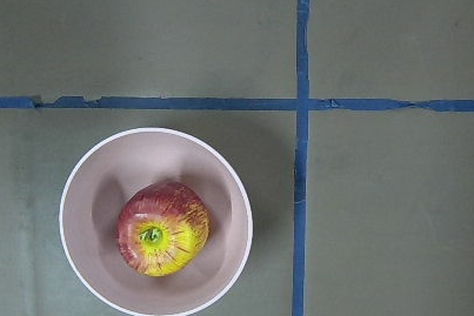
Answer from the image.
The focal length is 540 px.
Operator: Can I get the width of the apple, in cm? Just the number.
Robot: 7.5
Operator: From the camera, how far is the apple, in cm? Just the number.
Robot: 40.9
